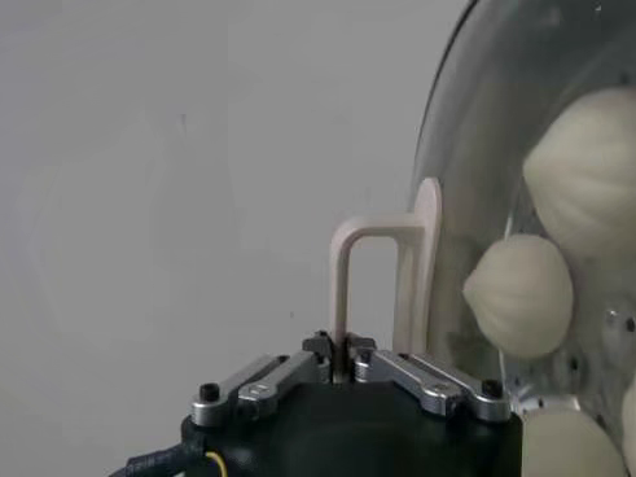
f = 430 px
point (145, 272)-point (249, 402) closer to camera ... Point (249, 402)
measured depth of point (61, 302) ... 51.0 centimetres
depth diff point (596, 279) - point (630, 187) ... 8.1 centimetres
point (307, 46) camera distance ... 48.8 centimetres
distance from camera to point (162, 305) ... 51.2 centimetres
